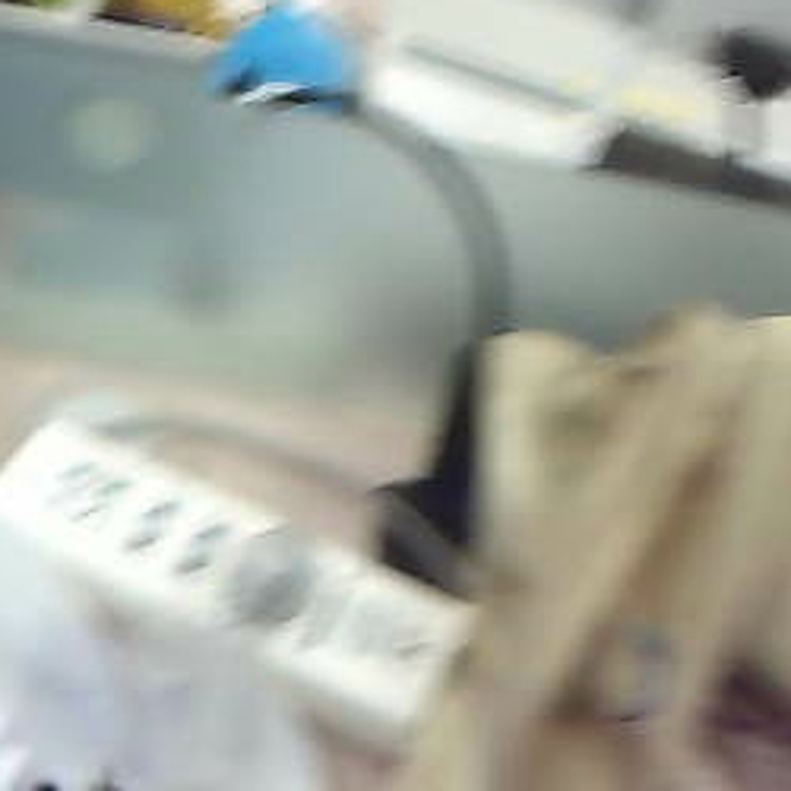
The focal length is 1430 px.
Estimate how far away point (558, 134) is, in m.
0.94
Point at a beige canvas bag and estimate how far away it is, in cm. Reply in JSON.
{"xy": [741, 754], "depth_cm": 51.5}
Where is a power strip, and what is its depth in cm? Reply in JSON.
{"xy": [178, 552], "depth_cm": 57.2}
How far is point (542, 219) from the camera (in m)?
0.63
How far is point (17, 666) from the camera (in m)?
0.52
